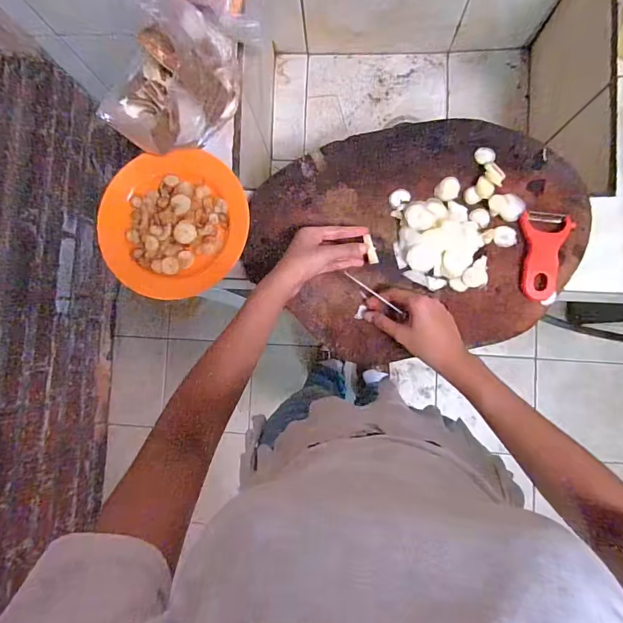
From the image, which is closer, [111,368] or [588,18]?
[588,18]

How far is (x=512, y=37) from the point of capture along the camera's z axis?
0.806 meters

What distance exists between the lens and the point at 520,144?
1.793ft

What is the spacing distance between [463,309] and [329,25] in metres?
0.631

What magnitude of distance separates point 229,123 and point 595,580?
0.623 metres

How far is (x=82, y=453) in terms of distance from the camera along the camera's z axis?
1190 mm

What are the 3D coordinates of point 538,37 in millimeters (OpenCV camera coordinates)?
(430, -521, 792)

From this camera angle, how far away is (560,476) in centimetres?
40.0

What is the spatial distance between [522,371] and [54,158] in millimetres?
1450

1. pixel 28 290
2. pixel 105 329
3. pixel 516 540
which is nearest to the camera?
pixel 516 540

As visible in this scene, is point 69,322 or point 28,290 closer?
point 28,290

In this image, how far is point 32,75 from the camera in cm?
99.4

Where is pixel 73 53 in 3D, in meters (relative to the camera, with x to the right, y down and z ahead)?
(-0.604, -0.655, 1.030)

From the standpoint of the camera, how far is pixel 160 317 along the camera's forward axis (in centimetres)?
135.9

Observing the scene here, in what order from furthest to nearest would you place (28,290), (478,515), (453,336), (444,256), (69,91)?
(69,91), (28,290), (444,256), (453,336), (478,515)

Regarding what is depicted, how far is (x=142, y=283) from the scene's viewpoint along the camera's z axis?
1.896 ft

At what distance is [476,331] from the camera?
0.543 metres

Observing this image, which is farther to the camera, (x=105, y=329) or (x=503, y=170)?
(x=105, y=329)

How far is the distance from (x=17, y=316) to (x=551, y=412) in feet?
4.845

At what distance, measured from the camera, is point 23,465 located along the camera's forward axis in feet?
3.238

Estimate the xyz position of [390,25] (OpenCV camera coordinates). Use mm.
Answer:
(150, -546, 787)

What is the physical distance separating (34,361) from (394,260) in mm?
935

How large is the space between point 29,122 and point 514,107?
3.613 feet
